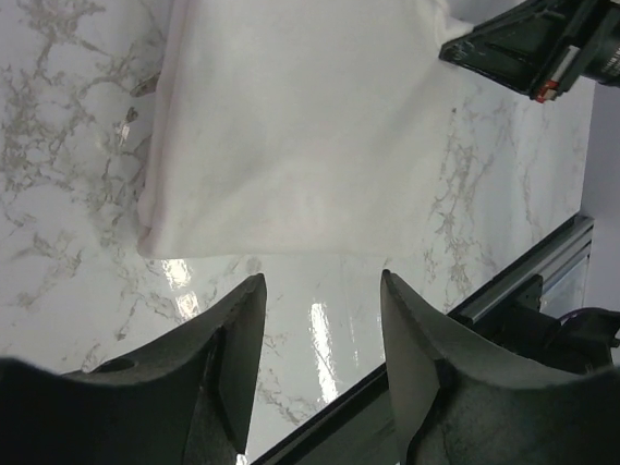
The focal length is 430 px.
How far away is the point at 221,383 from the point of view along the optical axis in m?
0.09

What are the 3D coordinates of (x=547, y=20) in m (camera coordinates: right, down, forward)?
(0.181, -0.162, 0.313)

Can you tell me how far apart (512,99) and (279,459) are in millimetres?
442

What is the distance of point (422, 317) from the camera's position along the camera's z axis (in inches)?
3.92

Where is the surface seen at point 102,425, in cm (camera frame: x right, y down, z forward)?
(-2.3, 2.2, 4.9)

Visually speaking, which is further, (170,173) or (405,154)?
(405,154)

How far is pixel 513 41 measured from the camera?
1.092 ft

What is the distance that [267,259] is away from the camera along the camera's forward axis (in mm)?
311

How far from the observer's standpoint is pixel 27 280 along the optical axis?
8.66 inches

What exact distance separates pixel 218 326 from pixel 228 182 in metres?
0.17

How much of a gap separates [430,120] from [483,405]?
346 mm

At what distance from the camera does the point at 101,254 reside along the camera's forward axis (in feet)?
0.78

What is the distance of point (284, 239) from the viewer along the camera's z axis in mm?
294

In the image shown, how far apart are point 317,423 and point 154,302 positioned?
0.21m

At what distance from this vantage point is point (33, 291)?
223 millimetres

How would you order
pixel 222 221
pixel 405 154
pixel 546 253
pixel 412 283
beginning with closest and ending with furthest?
1. pixel 222 221
2. pixel 405 154
3. pixel 412 283
4. pixel 546 253

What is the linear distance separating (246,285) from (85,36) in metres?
0.16

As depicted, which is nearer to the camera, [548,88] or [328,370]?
[548,88]

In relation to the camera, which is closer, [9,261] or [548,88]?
[9,261]

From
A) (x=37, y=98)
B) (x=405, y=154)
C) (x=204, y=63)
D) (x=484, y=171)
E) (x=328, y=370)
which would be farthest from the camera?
(x=484, y=171)

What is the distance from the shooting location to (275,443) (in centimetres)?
36.5

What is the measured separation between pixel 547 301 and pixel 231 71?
2.114 feet

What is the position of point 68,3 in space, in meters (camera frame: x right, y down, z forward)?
(-0.114, -0.108, 0.202)
